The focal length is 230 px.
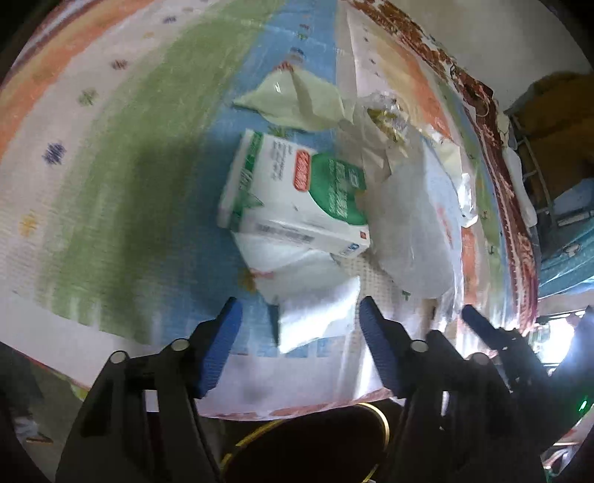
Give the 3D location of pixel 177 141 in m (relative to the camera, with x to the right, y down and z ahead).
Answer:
(-0.092, -0.078, 0.139)

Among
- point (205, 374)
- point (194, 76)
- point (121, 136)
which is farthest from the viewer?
point (194, 76)

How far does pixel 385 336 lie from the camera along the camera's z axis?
7.9cm

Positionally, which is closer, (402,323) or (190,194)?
(190,194)

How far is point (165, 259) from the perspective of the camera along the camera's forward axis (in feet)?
0.404

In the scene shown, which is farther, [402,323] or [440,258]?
[402,323]

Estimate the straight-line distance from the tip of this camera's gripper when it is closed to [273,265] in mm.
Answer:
35

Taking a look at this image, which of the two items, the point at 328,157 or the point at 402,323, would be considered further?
the point at 402,323

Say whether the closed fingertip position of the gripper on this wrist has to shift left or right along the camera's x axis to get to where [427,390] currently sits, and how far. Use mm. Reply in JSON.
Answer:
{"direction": "right", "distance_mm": 39}

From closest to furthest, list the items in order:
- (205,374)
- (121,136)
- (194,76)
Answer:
1. (205,374)
2. (121,136)
3. (194,76)

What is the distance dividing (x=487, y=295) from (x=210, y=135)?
19.67 inches

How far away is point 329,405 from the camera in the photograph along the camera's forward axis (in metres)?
0.158

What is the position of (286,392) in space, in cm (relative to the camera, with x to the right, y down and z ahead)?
(-1.0, 10.6, 14.1)

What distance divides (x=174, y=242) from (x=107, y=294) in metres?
0.058

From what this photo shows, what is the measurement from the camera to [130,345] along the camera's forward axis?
100 mm

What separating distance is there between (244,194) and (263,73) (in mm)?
164

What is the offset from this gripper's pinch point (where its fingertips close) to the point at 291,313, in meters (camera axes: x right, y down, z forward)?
(-0.005, 0.006, 0.002)

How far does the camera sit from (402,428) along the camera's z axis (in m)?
0.043

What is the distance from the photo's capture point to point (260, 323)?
142mm

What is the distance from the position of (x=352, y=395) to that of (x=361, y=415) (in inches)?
4.70

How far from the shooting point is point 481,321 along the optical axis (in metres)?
0.153

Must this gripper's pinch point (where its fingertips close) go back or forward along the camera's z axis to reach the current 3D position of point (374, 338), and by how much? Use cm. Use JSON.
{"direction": "back", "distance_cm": 4.1}

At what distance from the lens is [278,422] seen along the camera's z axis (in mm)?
179

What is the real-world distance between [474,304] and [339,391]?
0.978 ft

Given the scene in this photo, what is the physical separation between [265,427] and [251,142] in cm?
25.3

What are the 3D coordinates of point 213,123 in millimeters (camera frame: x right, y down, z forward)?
(-70, -98, 155)

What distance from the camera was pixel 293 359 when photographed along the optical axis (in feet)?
0.481
